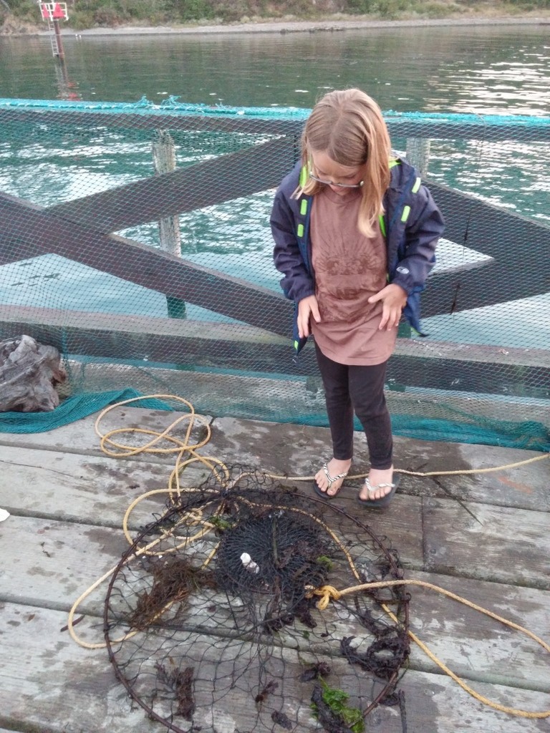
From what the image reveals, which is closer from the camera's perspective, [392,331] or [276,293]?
[392,331]

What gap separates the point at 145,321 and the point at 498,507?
2.31 metres

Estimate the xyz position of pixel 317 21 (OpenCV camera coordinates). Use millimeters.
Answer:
(4236, -34353, 63375)

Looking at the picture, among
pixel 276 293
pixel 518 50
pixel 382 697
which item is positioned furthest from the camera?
pixel 518 50

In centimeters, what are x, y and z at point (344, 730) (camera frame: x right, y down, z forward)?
(20, 107, 187)

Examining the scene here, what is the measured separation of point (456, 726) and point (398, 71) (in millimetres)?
31326

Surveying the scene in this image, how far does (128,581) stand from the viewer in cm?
241

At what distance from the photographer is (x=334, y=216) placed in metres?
2.42

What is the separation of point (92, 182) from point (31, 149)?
2731 mm

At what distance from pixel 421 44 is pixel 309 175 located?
47557 mm

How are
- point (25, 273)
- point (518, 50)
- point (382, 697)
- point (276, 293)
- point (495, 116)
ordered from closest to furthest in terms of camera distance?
point (382, 697), point (495, 116), point (276, 293), point (25, 273), point (518, 50)

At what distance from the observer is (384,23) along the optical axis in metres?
62.6

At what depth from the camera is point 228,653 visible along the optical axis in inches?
83.8

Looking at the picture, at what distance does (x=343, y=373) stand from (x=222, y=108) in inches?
61.3

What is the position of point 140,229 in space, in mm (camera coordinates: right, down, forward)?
(-1316, -1337, 6215)

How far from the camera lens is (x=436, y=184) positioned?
318 centimetres

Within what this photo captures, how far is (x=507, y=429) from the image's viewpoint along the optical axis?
342 centimetres

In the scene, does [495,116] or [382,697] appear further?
[495,116]

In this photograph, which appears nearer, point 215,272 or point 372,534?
point 372,534

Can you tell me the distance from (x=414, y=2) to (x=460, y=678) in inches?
3033

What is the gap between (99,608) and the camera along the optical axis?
2311 mm

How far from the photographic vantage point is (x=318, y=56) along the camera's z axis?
37.4m

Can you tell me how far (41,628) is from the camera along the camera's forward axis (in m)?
2.23
